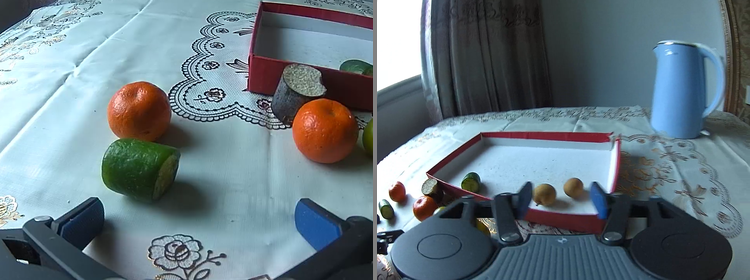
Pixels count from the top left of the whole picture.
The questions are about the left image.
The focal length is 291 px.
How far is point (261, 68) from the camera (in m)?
0.224
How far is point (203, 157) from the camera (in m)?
0.189
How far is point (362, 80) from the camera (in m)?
0.202
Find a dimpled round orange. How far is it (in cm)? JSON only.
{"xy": [138, 111], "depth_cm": 18.1}
